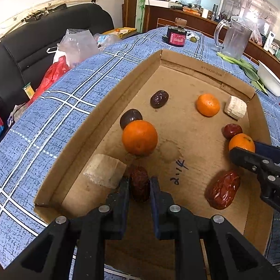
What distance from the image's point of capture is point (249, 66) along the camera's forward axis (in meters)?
0.328

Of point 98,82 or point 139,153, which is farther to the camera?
point 98,82

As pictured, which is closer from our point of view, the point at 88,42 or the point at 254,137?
the point at 254,137

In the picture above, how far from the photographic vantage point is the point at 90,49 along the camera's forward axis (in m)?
0.576

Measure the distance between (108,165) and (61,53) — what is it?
2.400ft

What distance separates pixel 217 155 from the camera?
0.151 m

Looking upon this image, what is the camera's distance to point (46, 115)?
0.156 m

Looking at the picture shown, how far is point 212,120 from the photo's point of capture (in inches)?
7.16

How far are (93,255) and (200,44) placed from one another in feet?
1.847

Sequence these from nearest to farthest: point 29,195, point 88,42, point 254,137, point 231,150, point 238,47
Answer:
point 29,195 → point 231,150 → point 254,137 → point 238,47 → point 88,42

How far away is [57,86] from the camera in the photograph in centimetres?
18.8

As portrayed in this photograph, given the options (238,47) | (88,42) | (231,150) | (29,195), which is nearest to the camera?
(29,195)

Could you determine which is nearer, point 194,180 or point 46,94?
point 194,180

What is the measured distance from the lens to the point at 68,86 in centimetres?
18.9

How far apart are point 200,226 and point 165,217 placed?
0.068ft

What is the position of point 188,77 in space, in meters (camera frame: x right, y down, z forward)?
(0.090, -0.119, 0.240)

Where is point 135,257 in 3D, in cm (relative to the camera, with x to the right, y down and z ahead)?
(-0.4, 10.0, 9.1)

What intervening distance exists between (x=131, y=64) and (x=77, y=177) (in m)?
0.223

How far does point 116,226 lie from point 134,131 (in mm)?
80

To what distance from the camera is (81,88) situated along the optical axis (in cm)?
19.1

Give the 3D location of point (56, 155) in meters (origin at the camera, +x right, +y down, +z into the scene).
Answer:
(-0.091, 0.016, 0.137)

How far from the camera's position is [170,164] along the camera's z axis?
0.463ft
